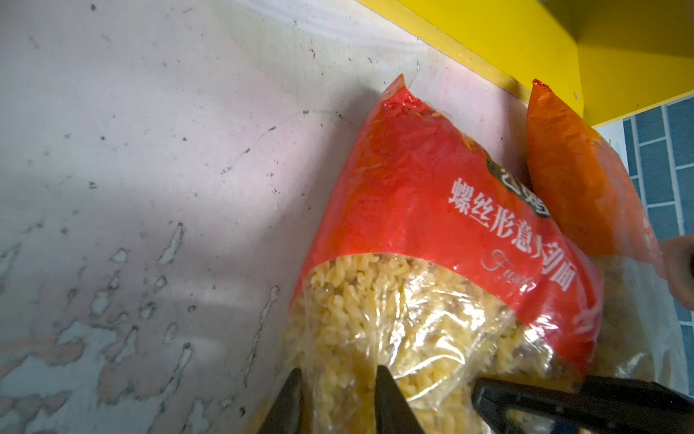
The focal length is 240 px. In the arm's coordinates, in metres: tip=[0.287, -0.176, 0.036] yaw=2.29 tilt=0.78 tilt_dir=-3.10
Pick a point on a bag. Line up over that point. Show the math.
Bag: at (582, 183)
Where the gripper would land: (335, 378)
Offset right in the image ≈ 0.205 m
Offset up in the image ≈ 0.100 m
Image right, in the arm's axes = (cos(yaw), sin(yaw)) = (cos(2.29), sin(2.29)) = (-0.659, 0.752)
Image up, in the arm's axes = (-sin(yaw), cos(yaw)) = (-0.752, -0.659)
Move = offset right × image right + offset up × image up = 0.205 × (-0.659, 0.752) + 0.100 × (-0.752, -0.659) = (-0.210, 0.088) m
Goal = tip + move = (0.287, -0.176) + (-0.210, 0.088) = (0.077, -0.088) m
Distance to move = √((-0.210)² + 0.088²) = 0.228 m
Lined up already (within 0.02 m)? 0.228 ≥ 0.02, so no
